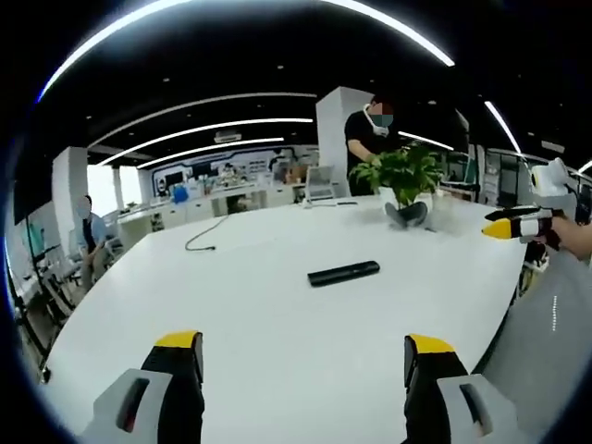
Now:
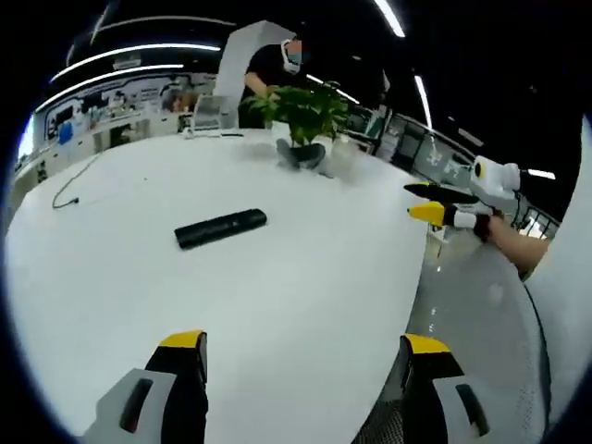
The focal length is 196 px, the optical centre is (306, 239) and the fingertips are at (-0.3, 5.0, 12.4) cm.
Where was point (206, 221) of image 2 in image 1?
[333, 269]
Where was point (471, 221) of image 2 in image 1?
[534, 227]
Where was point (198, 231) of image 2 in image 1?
[326, 275]
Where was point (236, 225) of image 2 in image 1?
[356, 271]
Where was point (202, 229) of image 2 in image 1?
[329, 274]
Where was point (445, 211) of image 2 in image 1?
[511, 223]
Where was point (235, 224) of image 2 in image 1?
[355, 271]
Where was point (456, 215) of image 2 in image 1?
[521, 225]
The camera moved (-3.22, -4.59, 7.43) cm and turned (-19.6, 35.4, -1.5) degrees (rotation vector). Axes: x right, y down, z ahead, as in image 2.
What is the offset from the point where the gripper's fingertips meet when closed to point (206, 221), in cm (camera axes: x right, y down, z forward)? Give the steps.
In image 1: (333, 269)
Lens distortion: too large to triangulate
Depth by eye ~ 26.8 cm
Right of the camera ~ -15.0 cm
Down from the camera ~ -2.8 cm
Offset = (right, down, depth) - fingertips = (-15.0, -2.8, 26.8) - (-0.3, 5.0, 12.4) = (-14.7, -7.8, 14.4) cm
Between the fingers? no
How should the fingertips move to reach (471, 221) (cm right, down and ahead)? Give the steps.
In image 1: (534, 227)
Lens distortion: too large to triangulate
Depth by eye ~ 19.5 cm
Right of the camera ~ 22.5 cm
Down from the camera ~ -2.5 cm
Offset = (right, down, depth) - fingertips = (22.5, -2.5, 19.5) - (-0.3, 5.0, 12.4) = (22.8, -7.5, 7.1) cm
Between the fingers? no
